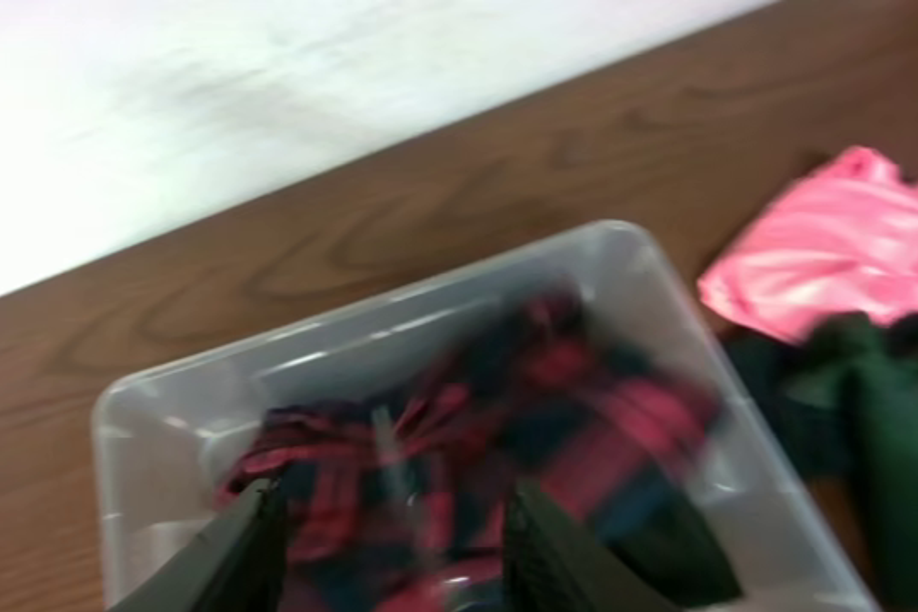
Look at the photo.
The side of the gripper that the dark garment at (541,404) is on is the right.
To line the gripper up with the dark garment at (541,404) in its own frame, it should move 10 centimetres to the right and 13 centimetres down.
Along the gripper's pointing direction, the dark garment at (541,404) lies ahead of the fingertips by 22 centimetres.
